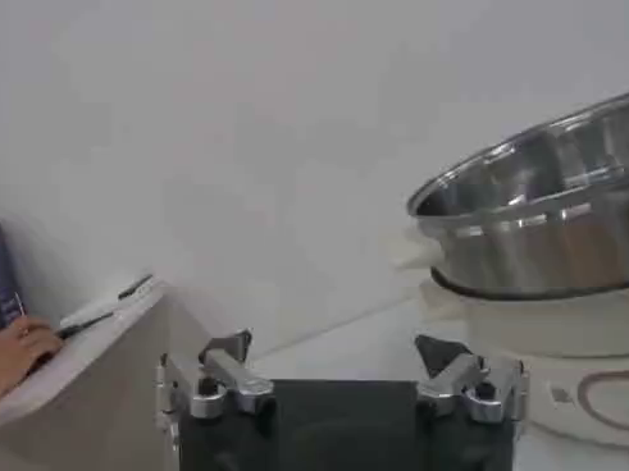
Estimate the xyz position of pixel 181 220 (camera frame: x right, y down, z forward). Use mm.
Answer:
(-245, -27, 778)

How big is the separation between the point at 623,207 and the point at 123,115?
0.737 meters

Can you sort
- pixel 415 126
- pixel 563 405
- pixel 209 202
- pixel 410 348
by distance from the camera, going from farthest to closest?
pixel 209 202, pixel 415 126, pixel 410 348, pixel 563 405

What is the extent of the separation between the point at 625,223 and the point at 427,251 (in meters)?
0.149

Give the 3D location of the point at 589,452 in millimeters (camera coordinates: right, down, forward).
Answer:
(226, 178, 343)

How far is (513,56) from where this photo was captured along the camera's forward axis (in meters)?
0.640

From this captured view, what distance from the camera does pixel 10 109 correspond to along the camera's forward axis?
2.465 feet

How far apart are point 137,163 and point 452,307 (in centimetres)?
61.0

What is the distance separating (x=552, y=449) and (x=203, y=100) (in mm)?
673

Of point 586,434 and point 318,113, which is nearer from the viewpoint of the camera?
point 586,434

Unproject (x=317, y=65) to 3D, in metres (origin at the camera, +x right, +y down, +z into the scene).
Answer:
(0.004, -0.274, 0.681)

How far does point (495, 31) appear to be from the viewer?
2.079 feet

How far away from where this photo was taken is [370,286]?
2.542 ft

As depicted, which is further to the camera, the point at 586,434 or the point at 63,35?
the point at 63,35

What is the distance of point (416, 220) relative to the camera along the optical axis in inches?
15.49

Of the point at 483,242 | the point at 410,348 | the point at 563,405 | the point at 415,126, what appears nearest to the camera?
the point at 483,242

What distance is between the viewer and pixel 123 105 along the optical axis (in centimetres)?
73.2

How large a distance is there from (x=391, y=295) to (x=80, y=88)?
2.168 ft

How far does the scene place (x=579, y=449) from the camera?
0.349 meters

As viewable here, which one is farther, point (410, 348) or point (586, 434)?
point (410, 348)

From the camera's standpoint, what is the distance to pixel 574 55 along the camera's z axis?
0.627 meters

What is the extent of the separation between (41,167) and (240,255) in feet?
1.317

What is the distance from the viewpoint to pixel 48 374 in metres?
0.535
